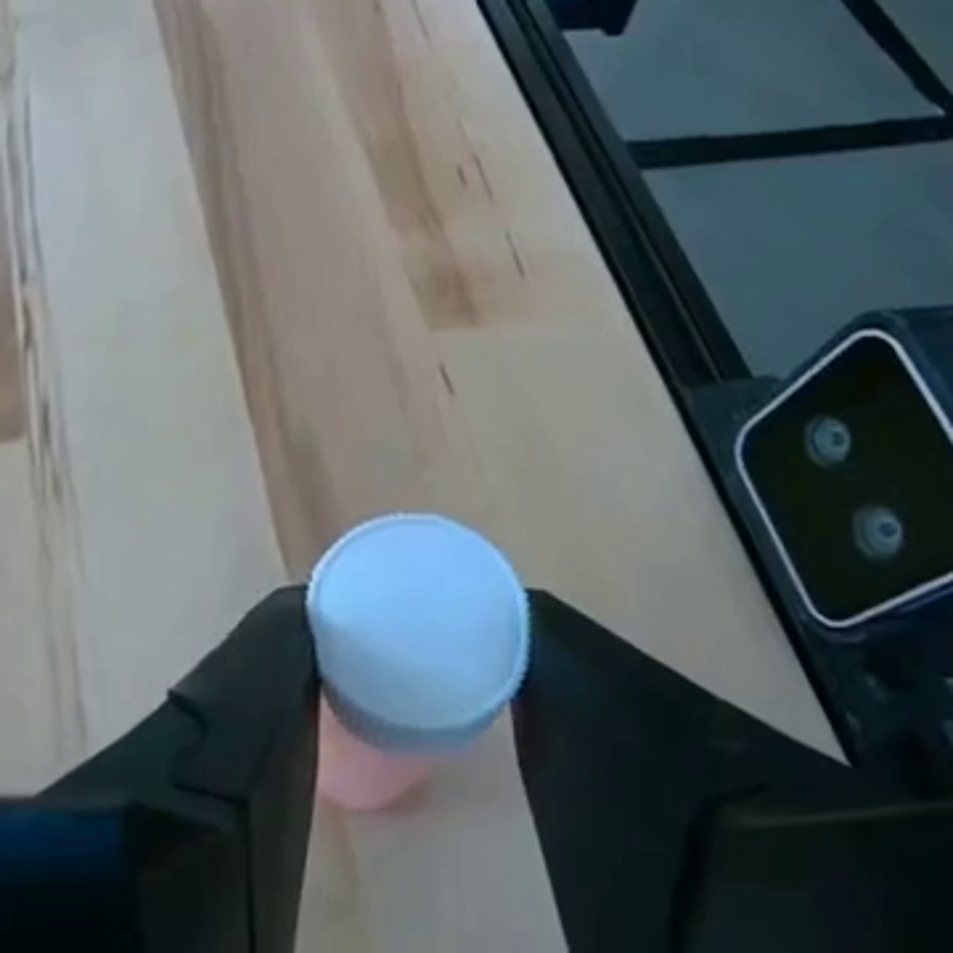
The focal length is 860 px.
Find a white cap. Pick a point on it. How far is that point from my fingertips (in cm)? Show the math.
Where the fingertips would meet: at (429, 635), depth ≈ 11.0 cm
White cap: at (416, 596), depth ≈ 9.8 cm
Ahead = object depth - fingertip depth = 9.8 - 11.0 = -1.2 cm
Right of the fingertips ≈ -0.3 cm
Down from the fingertips ≈ -0.6 cm
Distance = √(ahead² + right² + down²) = √((-1.2)² + (-0.3)² + (-0.6)²) = 1.4 cm
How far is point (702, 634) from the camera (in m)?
0.169
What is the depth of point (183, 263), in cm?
19.7
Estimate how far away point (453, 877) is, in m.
0.144
